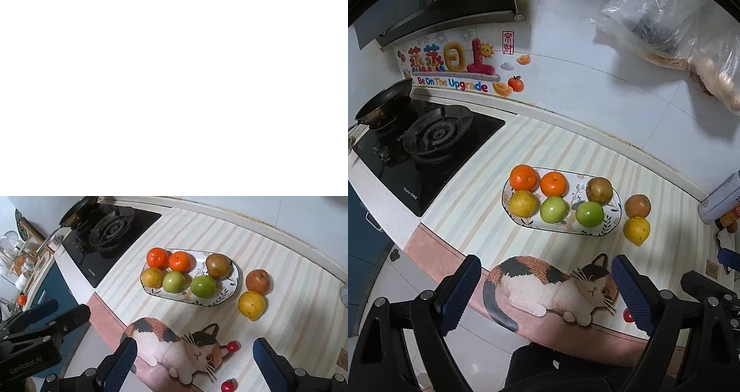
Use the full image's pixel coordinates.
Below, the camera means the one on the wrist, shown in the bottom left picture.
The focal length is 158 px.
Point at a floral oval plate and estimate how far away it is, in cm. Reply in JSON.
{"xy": [235, 285], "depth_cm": 37.5}
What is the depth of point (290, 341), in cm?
31.9
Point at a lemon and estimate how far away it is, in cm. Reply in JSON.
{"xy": [251, 305], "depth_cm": 32.0}
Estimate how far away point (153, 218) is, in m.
0.587
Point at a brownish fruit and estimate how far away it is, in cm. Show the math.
Pixel: (218, 266)
Endpoints: (218, 254), (218, 280)
Size in pixels = 280 - 254 = 26 px
Actual size ~ 6.4 cm
Depth = focal length * actual size / size in pixels = 158 * 6.4 / 26 = 38.9 cm
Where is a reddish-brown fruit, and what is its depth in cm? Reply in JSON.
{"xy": [257, 281], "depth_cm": 33.8}
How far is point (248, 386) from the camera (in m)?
0.300
